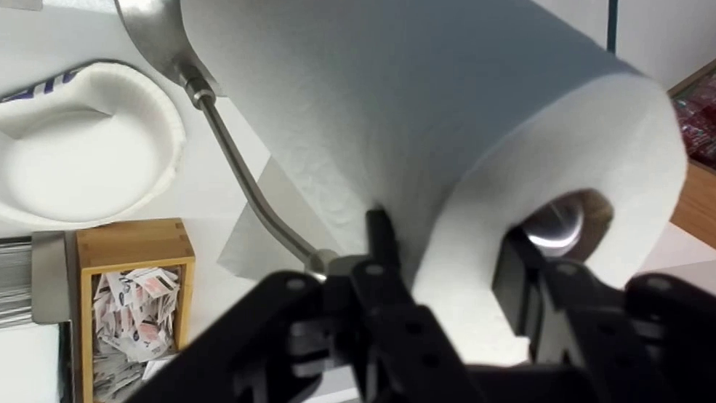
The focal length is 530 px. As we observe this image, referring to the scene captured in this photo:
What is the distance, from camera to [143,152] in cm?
40.0

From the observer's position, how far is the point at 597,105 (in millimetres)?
129

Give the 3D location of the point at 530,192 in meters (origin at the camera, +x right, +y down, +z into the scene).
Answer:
(0.044, -0.002, 0.138)

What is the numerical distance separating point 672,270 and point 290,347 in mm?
1131

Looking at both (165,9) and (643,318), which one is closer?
(643,318)

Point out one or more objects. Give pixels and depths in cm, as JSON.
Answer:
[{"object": "white paper bowl", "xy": [82, 152], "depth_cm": 38.0}]

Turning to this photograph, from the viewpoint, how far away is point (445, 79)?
0.139 meters

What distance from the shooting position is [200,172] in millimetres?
472

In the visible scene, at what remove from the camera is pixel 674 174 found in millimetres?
153

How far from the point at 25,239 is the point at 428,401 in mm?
444

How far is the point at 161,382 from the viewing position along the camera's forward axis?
0.089 metres

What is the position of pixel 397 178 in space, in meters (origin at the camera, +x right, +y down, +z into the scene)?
(0.011, -0.006, 0.144)

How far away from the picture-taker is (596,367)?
89 mm

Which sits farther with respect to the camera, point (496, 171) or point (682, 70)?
point (682, 70)

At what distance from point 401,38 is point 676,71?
730 mm

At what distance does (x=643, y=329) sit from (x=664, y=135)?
0.179 ft

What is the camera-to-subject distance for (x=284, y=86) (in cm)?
18.6

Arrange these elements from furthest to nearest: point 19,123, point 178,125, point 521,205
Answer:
point 178,125 → point 19,123 → point 521,205
